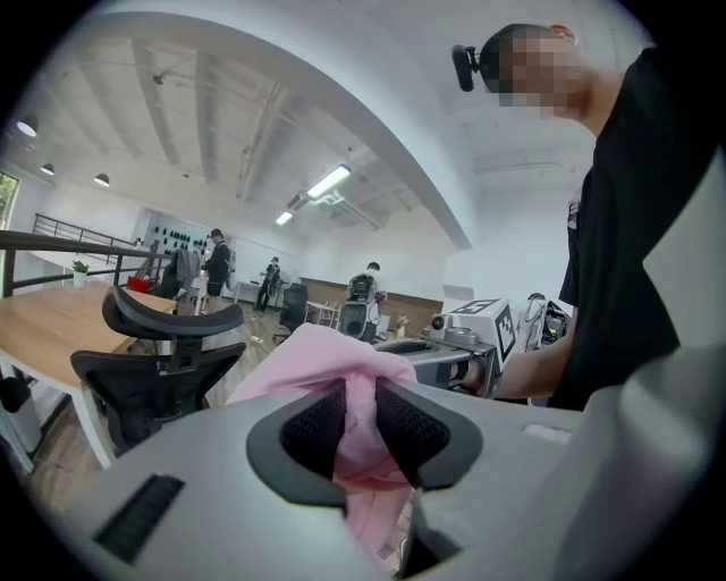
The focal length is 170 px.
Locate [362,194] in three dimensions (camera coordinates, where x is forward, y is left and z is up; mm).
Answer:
(3135, 12, 1956)

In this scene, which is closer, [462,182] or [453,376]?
[453,376]

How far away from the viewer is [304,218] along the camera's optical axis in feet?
16.14

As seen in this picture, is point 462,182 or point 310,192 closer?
point 462,182

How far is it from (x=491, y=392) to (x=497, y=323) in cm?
7.5

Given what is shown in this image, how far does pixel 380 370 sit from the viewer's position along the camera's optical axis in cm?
10.2

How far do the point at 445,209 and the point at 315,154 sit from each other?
2.56 m

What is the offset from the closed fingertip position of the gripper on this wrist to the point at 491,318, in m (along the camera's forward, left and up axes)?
(0.044, -0.126, 0.027)

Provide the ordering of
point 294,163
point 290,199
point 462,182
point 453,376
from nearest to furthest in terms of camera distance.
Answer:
point 453,376
point 462,182
point 294,163
point 290,199

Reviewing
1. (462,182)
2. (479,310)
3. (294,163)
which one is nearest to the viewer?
(479,310)

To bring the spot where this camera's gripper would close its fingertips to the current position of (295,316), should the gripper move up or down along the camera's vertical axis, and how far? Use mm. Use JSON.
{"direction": "down", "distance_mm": 387}

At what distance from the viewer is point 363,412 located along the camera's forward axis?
0.318 feet

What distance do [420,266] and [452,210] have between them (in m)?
1.37

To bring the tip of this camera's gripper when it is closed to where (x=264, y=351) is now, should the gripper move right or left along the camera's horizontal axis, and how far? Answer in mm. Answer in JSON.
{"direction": "left", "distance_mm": 1541}

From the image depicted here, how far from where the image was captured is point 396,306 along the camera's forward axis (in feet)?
9.45

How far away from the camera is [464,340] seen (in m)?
0.17

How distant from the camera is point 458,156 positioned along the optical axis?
1475 millimetres

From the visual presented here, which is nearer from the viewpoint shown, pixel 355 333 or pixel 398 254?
pixel 355 333

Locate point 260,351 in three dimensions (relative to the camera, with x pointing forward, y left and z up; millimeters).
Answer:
(2349, 1583, -900)

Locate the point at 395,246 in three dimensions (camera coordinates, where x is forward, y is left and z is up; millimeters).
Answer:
(3180, -616, 882)

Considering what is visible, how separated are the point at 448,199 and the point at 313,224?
4698mm

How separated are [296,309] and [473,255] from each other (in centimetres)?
304.7

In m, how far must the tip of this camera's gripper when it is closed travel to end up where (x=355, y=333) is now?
1.78

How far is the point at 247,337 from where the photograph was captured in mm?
2689

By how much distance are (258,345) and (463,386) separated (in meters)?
3.08

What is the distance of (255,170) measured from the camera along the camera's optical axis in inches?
120.98

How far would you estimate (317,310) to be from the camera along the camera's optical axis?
390.0cm
